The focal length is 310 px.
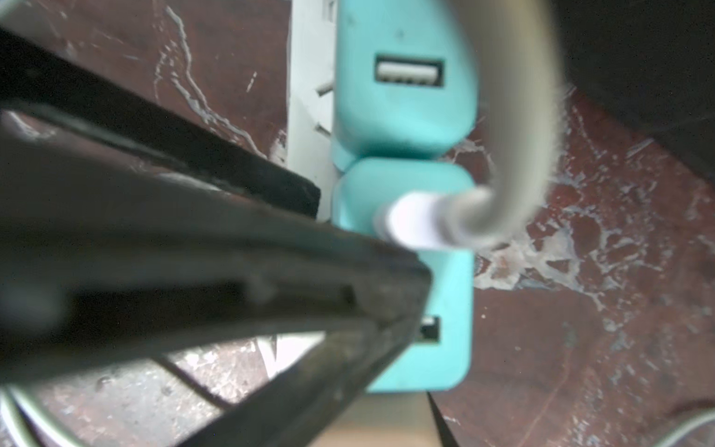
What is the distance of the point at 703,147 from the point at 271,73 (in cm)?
16.9

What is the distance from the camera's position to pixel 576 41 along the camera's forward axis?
0.110 m

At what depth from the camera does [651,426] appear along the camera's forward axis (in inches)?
5.60

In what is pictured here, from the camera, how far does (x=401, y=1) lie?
0.055 metres

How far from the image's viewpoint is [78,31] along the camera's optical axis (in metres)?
0.117

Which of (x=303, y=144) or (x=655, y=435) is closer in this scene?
(x=303, y=144)

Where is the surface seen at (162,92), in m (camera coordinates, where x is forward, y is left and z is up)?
(0.120, 0.074, 0.046)

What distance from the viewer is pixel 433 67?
0.185 feet

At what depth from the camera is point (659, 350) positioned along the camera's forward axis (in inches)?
5.57

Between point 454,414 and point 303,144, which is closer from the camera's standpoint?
point 303,144

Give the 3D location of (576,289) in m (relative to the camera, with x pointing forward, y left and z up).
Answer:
(0.137, -0.097, -0.027)

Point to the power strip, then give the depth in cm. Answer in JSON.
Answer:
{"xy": [309, 67], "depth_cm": 9.9}

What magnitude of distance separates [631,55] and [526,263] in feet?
0.254

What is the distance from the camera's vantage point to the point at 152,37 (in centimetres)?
11.9

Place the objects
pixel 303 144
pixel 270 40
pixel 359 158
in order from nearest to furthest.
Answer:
pixel 359 158
pixel 303 144
pixel 270 40

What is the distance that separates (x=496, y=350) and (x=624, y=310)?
0.203 ft

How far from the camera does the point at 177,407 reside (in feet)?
0.407
